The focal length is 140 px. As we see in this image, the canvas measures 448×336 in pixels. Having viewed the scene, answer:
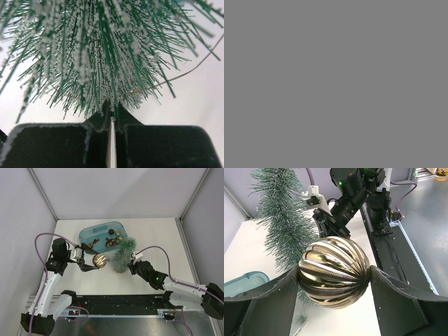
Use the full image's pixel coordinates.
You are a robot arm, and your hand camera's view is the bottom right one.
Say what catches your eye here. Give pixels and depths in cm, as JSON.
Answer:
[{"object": "ball", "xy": [332, 262], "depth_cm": 12.1}, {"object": "tree", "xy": [283, 220], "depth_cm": 23.1}]

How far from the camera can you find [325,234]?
0.346m

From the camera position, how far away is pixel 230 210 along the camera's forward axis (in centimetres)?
77.8

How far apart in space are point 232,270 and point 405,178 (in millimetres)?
1017

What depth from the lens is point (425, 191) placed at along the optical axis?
0.682 meters

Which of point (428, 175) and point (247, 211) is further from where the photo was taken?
point (247, 211)

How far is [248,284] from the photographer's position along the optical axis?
0.475 metres

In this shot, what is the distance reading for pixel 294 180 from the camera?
0.220 m

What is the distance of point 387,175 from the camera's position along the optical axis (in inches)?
18.14

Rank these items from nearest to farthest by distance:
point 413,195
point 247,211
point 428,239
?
1. point 428,239
2. point 413,195
3. point 247,211

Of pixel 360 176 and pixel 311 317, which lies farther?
pixel 311 317

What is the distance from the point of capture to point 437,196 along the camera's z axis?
25.22 inches

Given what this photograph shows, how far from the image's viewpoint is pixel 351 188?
0.981ft

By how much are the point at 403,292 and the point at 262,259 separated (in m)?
0.650

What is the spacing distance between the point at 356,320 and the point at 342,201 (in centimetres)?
32.5

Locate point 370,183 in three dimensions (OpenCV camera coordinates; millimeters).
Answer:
(84, -173, 339)

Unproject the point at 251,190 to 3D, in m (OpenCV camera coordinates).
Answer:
(-0.497, -0.364, 0.788)

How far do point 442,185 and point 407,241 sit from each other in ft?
1.406
